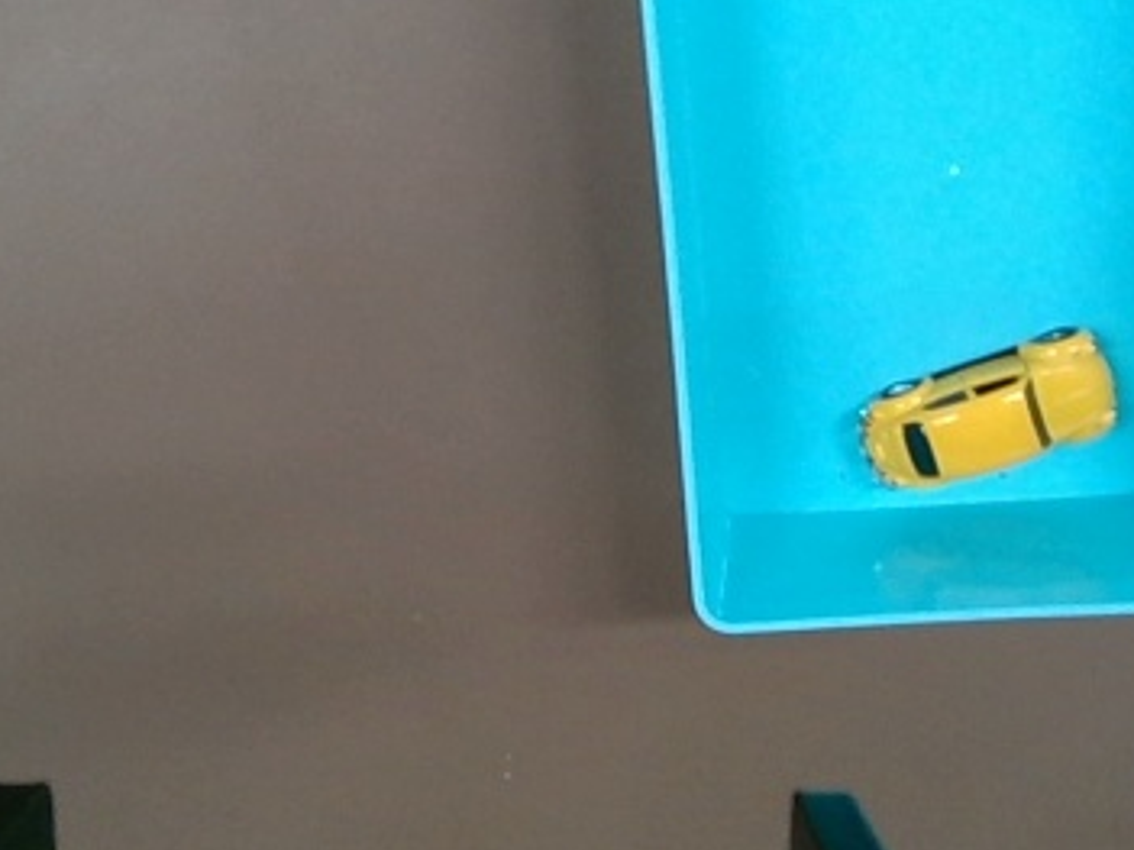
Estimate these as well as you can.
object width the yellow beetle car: 0.048 m
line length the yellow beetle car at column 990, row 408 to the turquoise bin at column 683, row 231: 0.155 m
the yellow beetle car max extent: 0.106 m
